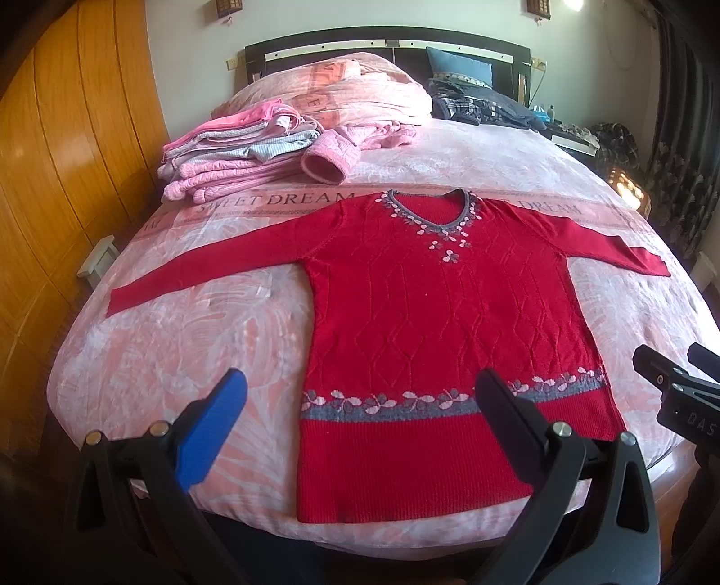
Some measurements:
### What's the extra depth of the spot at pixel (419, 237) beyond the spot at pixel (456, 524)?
approx. 0.282 meters

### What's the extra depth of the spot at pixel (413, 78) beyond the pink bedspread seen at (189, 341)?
approx. 0.940 meters

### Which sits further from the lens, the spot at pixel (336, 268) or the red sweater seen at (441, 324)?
the spot at pixel (336, 268)

